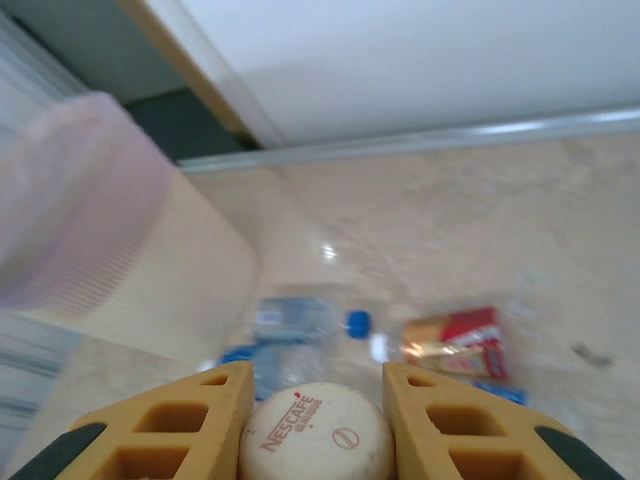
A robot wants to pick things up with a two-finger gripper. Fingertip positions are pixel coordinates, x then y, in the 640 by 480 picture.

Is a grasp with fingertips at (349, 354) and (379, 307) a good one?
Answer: Yes

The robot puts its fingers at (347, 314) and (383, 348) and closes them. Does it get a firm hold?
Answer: No

